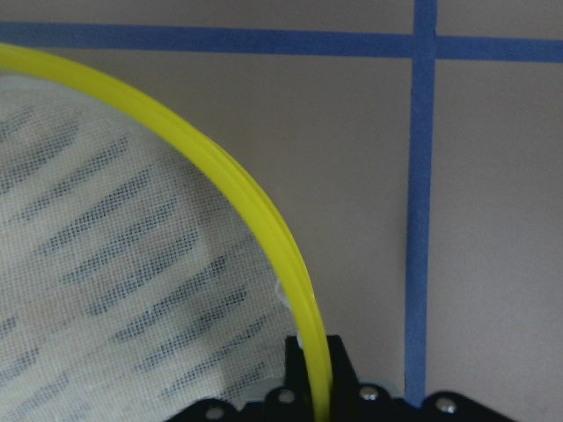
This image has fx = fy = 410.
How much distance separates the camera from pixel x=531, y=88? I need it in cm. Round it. Somewhere near 17 cm.
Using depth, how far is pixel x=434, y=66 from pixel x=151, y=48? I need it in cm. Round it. Approximately 12 cm.
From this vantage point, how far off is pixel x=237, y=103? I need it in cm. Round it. About 17 cm from the camera.
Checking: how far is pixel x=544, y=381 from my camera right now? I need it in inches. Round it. About 7 in from the camera.
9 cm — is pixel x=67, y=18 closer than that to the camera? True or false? false
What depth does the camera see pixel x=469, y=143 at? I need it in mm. Looks like 176 mm.
